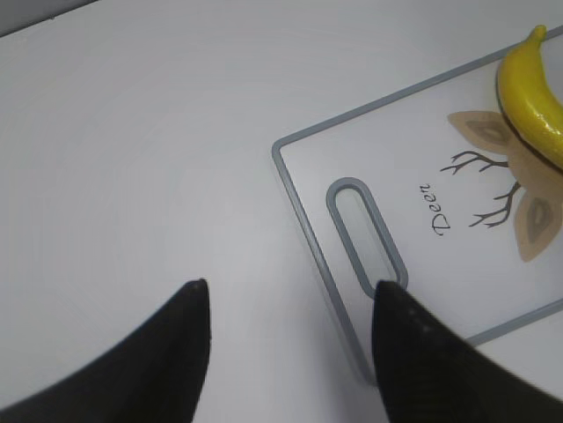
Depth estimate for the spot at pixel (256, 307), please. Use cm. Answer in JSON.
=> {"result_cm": 37.3}
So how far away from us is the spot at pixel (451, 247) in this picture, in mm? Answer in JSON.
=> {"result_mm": 366}
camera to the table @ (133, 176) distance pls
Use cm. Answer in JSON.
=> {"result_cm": 40.3}
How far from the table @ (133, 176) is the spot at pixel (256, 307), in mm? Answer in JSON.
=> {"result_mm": 166}
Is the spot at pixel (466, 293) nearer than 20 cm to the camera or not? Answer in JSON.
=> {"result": false}
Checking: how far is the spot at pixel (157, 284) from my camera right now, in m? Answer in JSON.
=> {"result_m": 0.382}
